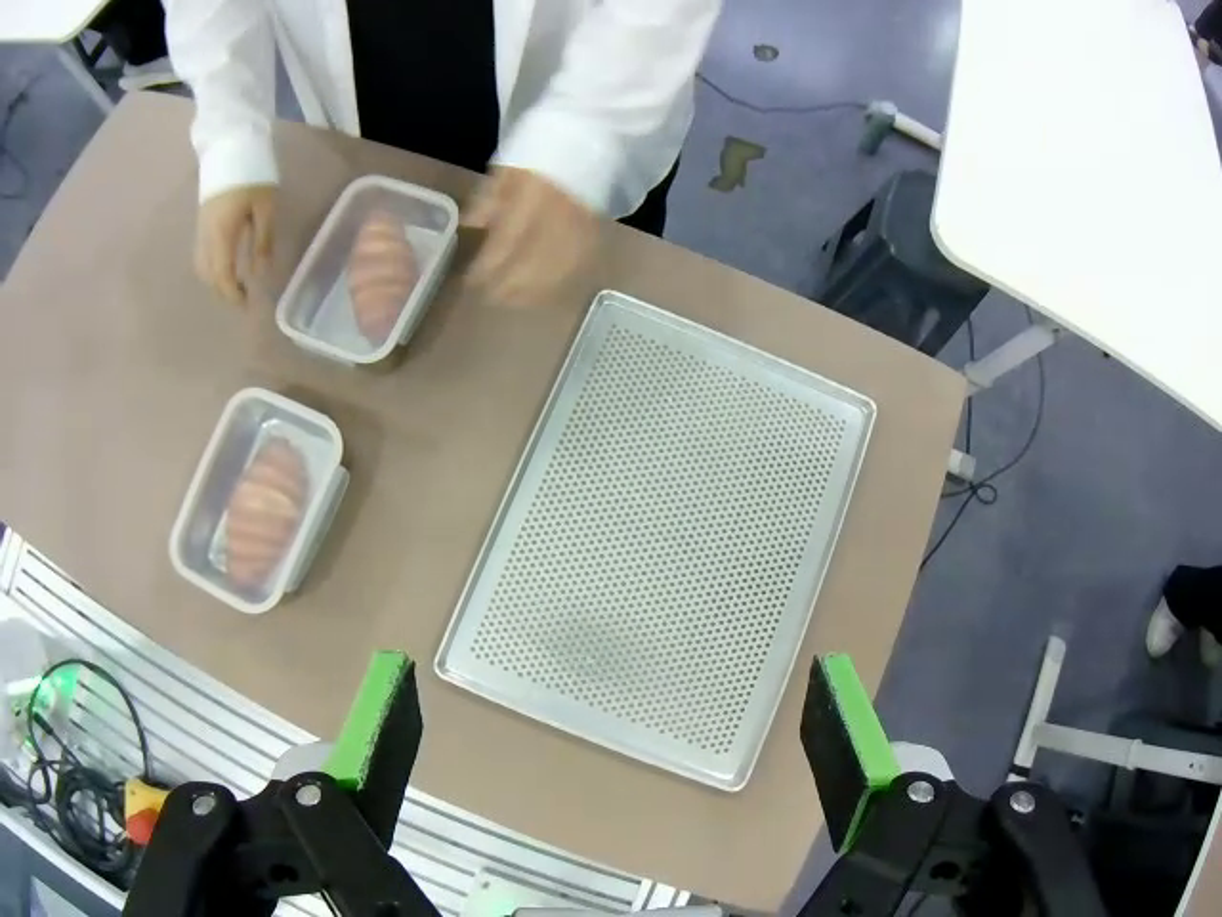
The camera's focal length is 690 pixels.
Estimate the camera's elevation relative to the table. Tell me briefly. The camera is 25.2 inches above the table.
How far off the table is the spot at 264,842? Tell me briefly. Measured up from the table, the spot at 264,842 is at 21.2 inches.
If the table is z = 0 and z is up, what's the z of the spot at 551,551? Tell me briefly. The spot at 551,551 is 0.0 inches above the table.
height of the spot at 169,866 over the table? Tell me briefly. Measured up from the table, the spot at 169,866 is at 21.7 inches.
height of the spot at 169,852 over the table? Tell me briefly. Relative to the table, the height of the spot at 169,852 is 21.6 inches.
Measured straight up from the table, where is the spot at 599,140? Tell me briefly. The spot at 599,140 is 6.8 inches above the table.
